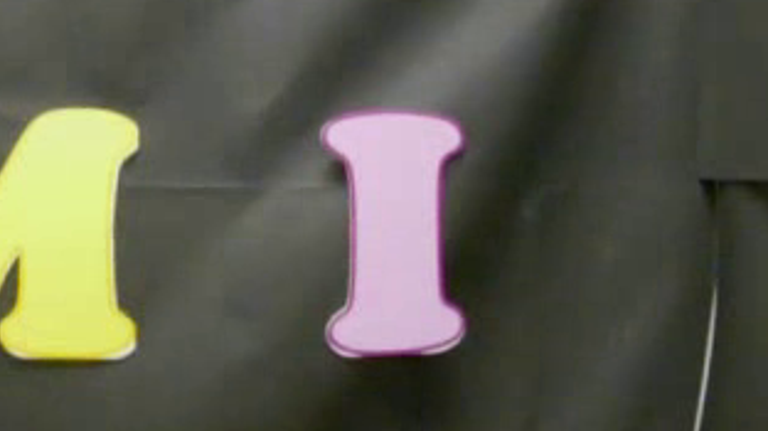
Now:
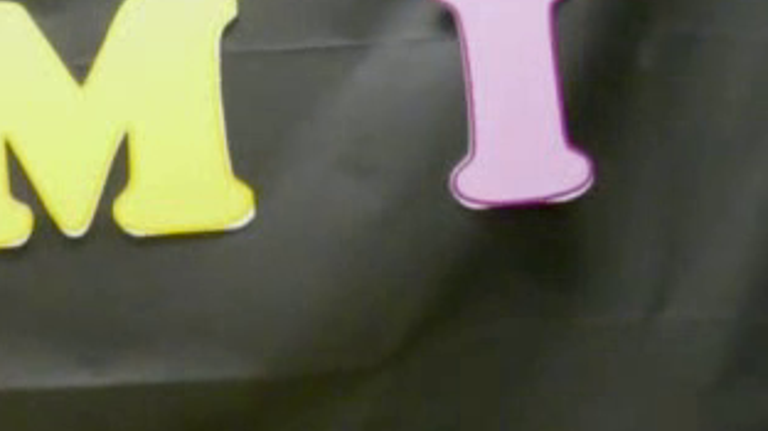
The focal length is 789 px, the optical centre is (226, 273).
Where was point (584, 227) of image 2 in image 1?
[453, 375]
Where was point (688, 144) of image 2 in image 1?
[562, 299]
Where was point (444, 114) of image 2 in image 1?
[326, 264]
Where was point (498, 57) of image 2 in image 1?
[384, 213]
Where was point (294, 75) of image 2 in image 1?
[185, 214]
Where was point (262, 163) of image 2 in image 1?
[145, 298]
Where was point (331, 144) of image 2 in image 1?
[214, 284]
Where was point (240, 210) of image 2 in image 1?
[120, 342]
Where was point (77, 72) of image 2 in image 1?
out of view
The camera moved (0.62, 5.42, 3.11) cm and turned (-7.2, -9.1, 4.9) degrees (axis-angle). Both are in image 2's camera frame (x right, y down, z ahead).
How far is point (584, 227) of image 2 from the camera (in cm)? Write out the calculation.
In image 1: (453, 375)
Lens distortion: too large to triangulate
Estimated depth ≈ 81.3 cm
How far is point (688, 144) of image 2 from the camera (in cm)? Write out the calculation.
In image 1: (562, 299)
Lens distortion: too large to triangulate
Estimated depth ≈ 79.7 cm
